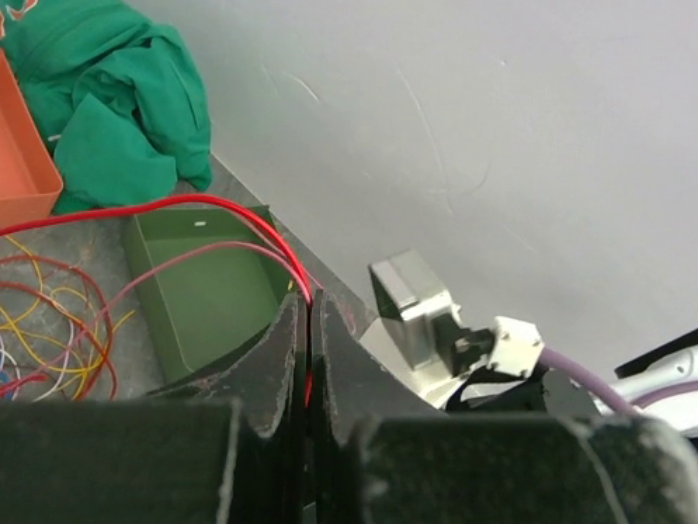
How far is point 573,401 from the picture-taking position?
0.920 feet

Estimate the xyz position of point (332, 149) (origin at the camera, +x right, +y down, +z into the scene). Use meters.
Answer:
(-0.024, -0.158, 0.768)

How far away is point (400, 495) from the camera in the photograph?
31 millimetres

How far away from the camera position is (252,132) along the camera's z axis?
31.89 inches

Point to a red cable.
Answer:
(143, 208)

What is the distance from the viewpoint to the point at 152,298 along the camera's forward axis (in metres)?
0.58

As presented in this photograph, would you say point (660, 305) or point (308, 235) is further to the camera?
point (308, 235)

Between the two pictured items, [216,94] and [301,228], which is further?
[301,228]

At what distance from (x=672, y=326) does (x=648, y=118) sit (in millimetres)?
263

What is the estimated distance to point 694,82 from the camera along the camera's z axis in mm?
553

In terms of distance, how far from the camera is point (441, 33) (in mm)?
630

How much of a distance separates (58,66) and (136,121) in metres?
0.10

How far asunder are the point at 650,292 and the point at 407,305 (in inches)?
22.01

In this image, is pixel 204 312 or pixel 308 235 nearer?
pixel 204 312

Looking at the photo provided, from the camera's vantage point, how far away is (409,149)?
71.9 centimetres

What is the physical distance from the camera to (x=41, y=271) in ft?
1.84

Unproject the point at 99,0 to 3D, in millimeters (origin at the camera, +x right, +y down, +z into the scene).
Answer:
(-297, -310, 618)

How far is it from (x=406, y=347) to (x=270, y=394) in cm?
16.8
